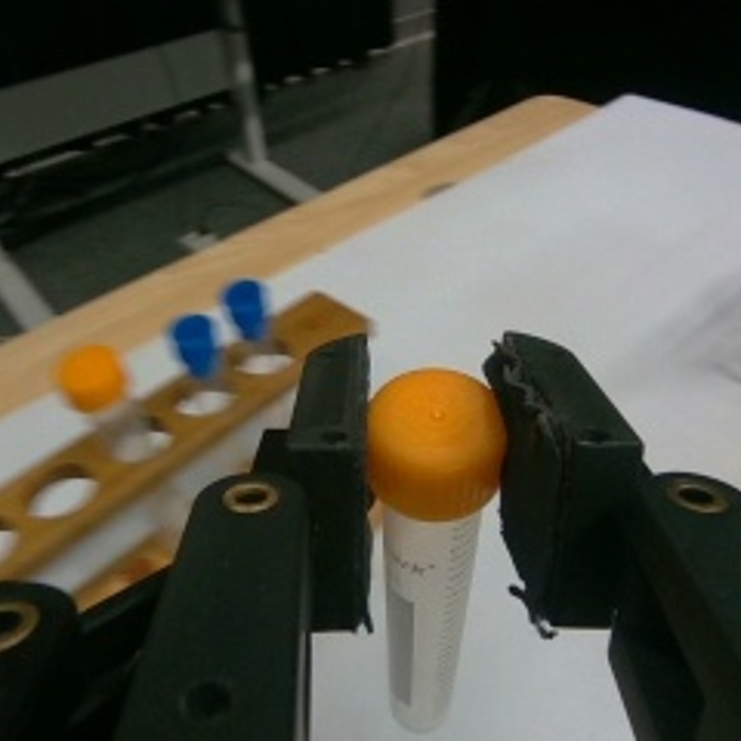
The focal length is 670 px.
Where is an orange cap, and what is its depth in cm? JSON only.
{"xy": [436, 446], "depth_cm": 8.8}
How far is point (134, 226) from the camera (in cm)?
171.5
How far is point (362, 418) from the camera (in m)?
0.084
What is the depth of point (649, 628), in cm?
7.1
